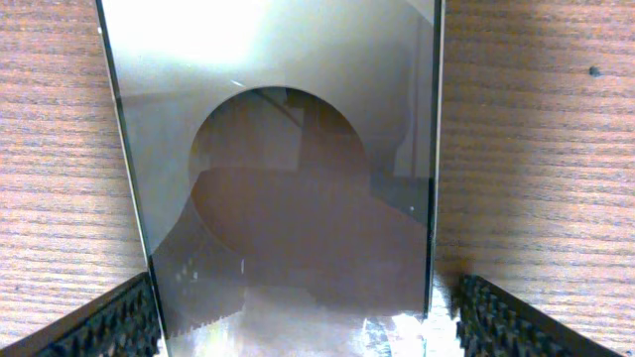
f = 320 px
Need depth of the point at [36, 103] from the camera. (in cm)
8.7
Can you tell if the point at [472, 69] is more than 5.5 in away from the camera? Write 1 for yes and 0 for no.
0
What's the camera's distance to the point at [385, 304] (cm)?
9.1
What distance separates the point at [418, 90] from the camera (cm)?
7.5
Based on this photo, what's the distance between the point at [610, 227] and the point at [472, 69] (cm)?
6.0
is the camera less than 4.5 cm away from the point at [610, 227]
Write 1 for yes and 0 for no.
0
